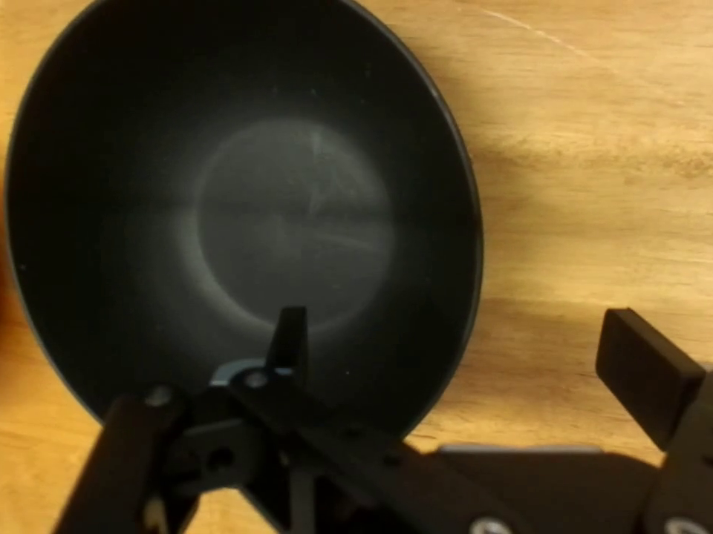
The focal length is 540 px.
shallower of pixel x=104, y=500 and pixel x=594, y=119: pixel x=104, y=500
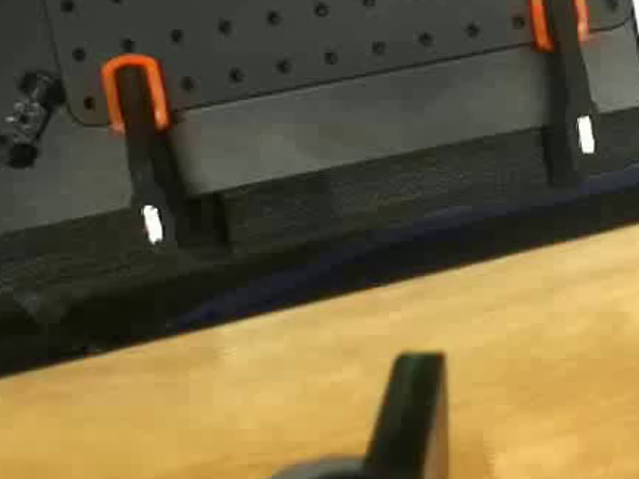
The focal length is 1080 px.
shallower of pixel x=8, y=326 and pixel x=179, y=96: pixel x=179, y=96
